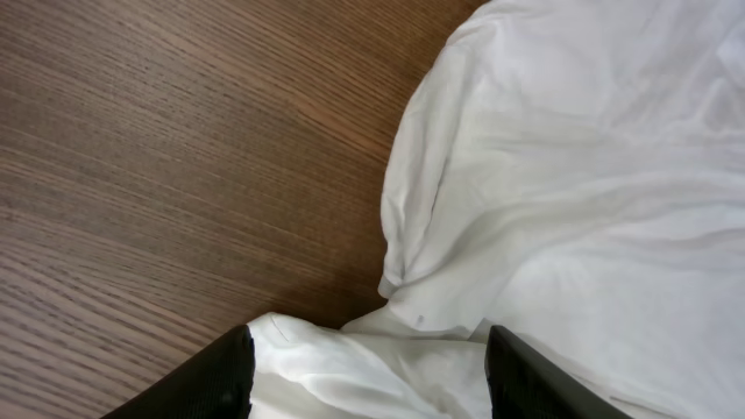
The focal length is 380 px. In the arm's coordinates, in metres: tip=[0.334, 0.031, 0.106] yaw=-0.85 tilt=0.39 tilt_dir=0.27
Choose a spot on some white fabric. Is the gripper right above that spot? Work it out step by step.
White fabric: at (565, 187)
Going straight down, the gripper lands at: (333, 248)
Error right in the picture ≈ 0.143 m
Error up in the picture ≈ 0.034 m
Picture right, in the arm's axes = (cos(yaw), sin(yaw)) = (cos(-0.85), sin(-0.85)) = (0.660, -0.751)
Picture up, in the arm's axes = (-sin(yaw), cos(yaw)) = (0.751, 0.660)
Move = error right × picture right + error up × picture up = 0.143 × (0.660, -0.751) + 0.034 × (0.751, 0.660) = (0.120, -0.085) m
Goal = tip + move = (0.334, 0.031) + (0.120, -0.085) = (0.454, -0.054) m
Distance to move = √(0.120² + (-0.085)²) = 0.147 m
Lined up (within 0.02 m)? 0.147 ≥ 0.02, so no
